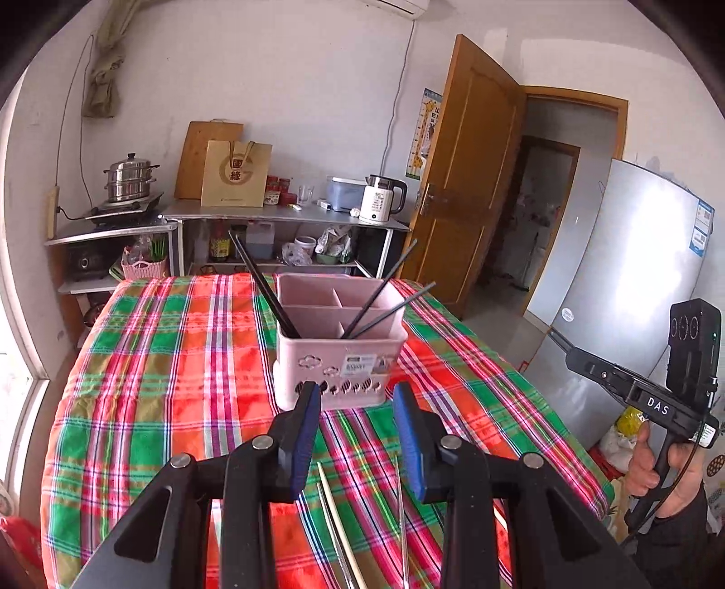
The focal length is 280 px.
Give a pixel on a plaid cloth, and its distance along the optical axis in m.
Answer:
(150,363), 0.313 m

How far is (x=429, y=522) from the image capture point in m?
0.23

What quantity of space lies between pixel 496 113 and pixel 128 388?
2.03 m

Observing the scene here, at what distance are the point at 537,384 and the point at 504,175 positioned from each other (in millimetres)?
1400

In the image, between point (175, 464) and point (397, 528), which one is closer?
point (175, 464)

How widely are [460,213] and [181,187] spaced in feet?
5.27

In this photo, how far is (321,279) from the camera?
350mm

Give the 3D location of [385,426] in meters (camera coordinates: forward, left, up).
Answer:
(0.336, -0.034, -0.139)

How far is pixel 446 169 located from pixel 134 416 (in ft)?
5.23

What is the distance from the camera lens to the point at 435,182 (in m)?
1.32

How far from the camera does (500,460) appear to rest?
2.79 inches

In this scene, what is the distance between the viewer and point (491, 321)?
2.44 m

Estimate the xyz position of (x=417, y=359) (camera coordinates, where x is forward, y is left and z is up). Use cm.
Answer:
(47.2, -10.0, -7.2)

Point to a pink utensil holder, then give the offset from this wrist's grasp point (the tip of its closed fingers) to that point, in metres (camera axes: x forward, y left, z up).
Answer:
(338,354), offset (0.169, 0.022, -0.005)

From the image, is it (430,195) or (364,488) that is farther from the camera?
(430,195)

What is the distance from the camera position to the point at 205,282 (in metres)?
0.53

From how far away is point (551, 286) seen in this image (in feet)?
7.86

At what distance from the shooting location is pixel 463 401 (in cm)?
39.7

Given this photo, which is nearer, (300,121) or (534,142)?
(300,121)
